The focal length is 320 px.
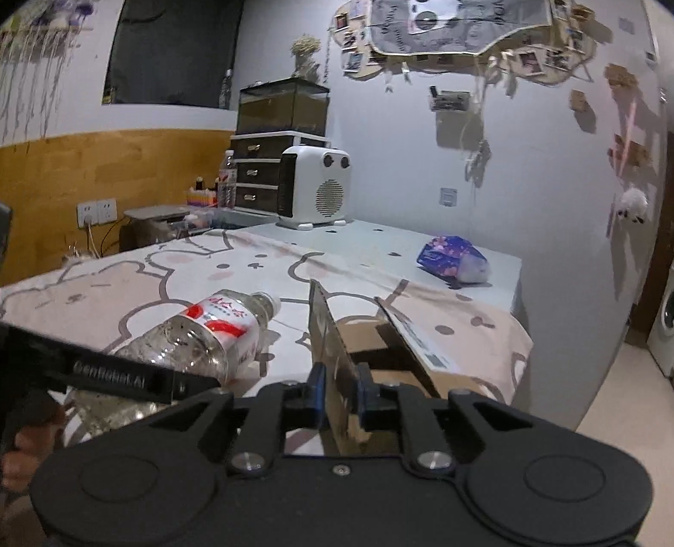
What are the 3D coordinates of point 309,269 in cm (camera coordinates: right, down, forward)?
(-4.7, -0.7, 54.5)

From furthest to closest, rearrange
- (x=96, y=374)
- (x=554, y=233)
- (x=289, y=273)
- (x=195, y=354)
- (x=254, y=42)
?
1. (x=254, y=42)
2. (x=554, y=233)
3. (x=289, y=273)
4. (x=195, y=354)
5. (x=96, y=374)

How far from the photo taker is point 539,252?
31.91 inches

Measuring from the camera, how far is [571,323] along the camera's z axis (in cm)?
78.2

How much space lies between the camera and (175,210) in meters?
1.05

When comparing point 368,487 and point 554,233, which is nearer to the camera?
point 368,487

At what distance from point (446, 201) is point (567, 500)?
1009 millimetres

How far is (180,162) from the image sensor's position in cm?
121.8

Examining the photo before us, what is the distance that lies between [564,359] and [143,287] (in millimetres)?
1130

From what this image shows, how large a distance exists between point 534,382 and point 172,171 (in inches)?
64.20

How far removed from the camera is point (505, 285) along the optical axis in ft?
1.86

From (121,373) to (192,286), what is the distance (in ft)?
1.13

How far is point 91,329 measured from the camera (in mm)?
294

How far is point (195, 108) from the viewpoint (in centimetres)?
120.3

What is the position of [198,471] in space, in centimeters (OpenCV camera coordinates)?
(-2.7, 3.7, 4.8)

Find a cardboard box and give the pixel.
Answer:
(333,353)

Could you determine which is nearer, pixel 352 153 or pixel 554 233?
pixel 554 233

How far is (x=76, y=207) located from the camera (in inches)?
34.62

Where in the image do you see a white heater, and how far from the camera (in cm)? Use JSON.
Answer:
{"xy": [316, 187], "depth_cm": 88.0}
